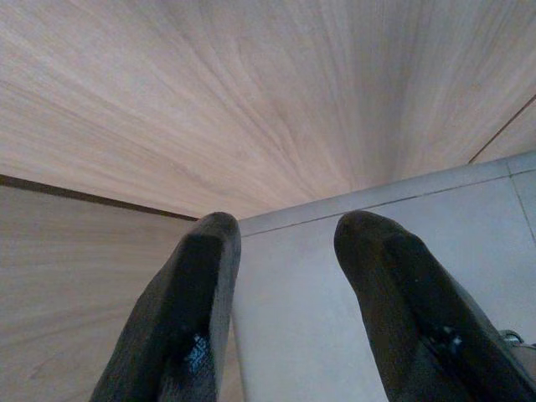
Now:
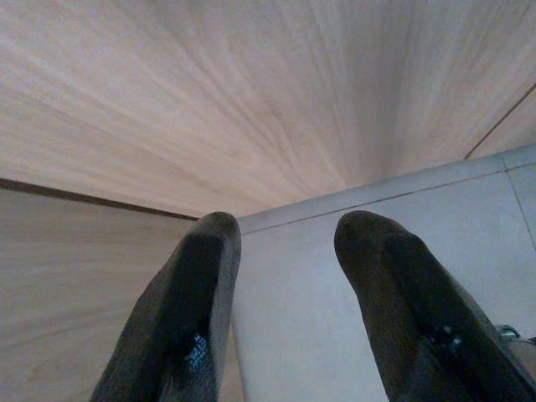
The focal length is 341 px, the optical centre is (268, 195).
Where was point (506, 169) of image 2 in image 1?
[510, 175]
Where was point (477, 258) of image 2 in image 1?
[480, 263]
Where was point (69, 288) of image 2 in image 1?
[73, 287]
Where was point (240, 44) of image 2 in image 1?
[249, 46]
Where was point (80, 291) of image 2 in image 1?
[83, 289]
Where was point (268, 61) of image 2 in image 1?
[276, 63]
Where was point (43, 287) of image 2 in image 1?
[47, 285]
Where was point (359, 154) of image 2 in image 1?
[363, 157]
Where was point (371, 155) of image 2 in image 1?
[375, 158]
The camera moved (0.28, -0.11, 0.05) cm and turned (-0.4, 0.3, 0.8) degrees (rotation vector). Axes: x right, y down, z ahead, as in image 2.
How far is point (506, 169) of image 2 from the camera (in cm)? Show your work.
Same point in image 1: (510, 175)
Lens distortion: small
With the camera's turn undone = (510, 175) rotated by (0.4, -0.3, -0.8) degrees = (507, 169)
Shift in x = 507 - 506 = 1 px, too small to triangulate
Depth ≈ 62.5 cm
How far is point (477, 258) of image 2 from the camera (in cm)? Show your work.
Same point in image 1: (480, 263)
Lens distortion: small
With the camera's turn undone = (480, 263) rotated by (0.4, -0.3, -0.8) degrees = (478, 257)
Shift in x = 478 - 477 = 1 px, too small to triangulate
Depth ≈ 62.6 cm
